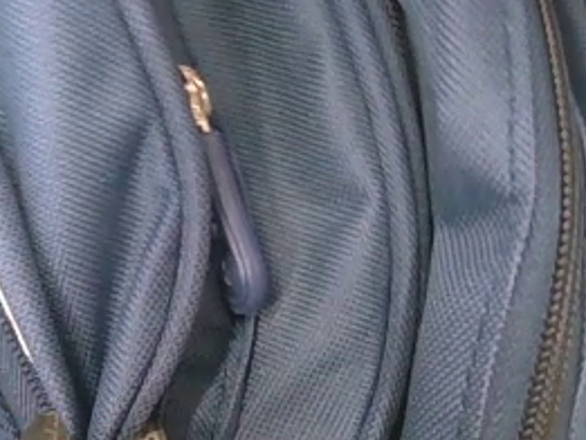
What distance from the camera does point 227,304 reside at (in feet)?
0.46

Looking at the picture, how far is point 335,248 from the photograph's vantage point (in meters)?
0.14

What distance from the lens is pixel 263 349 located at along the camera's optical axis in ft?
0.46

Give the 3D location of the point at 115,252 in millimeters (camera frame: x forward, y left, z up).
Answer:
(134, 28, -5)

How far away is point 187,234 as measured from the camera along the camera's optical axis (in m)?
0.13

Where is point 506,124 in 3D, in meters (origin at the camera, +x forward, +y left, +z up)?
(0.132, -0.030, 0.013)

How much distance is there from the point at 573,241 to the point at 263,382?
50mm

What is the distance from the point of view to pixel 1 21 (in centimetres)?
13.9

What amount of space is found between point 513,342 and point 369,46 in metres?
0.05

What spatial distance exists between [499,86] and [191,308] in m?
0.06

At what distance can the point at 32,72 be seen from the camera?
5.33 inches

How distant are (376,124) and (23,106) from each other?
5.5 centimetres

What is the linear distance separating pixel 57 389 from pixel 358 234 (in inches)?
2.07

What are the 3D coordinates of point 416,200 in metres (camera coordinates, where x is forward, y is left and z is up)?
(0.141, -0.018, 0.003)

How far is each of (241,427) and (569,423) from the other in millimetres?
49

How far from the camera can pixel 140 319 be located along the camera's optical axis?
129 millimetres

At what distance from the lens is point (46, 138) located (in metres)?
0.13

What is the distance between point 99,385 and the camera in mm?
130
